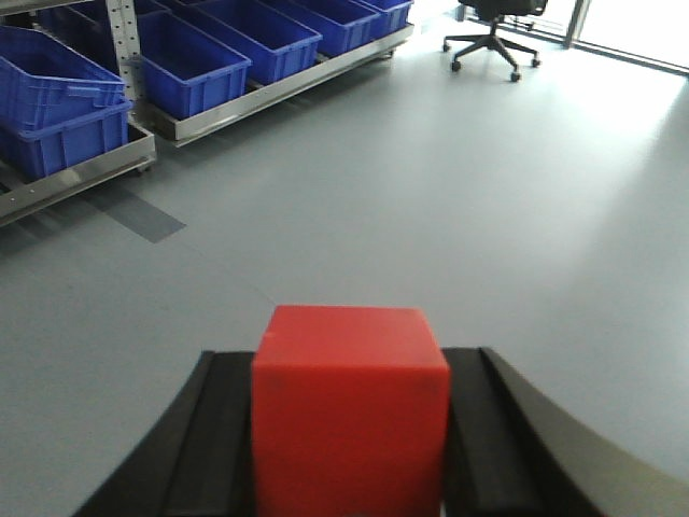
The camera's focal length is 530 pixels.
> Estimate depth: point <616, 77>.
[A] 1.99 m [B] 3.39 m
[B] 3.39 m
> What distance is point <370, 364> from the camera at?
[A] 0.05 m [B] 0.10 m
[B] 0.10 m
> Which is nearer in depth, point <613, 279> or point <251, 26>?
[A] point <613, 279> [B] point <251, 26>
[A] point <613, 279>
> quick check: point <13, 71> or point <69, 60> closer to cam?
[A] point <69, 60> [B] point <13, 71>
[B] point <13, 71>
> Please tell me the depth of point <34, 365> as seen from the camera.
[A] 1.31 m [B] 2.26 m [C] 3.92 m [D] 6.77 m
[A] 1.31 m
